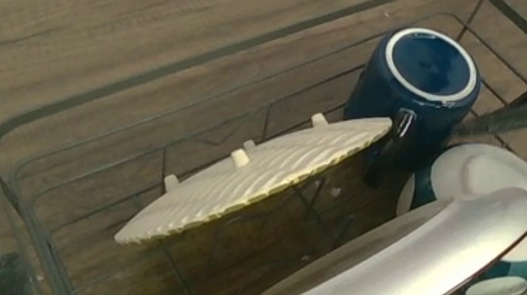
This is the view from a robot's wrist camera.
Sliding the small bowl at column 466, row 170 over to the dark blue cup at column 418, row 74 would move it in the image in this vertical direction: up.
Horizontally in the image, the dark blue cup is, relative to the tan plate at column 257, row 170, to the right.
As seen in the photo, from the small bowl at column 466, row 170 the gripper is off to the left.
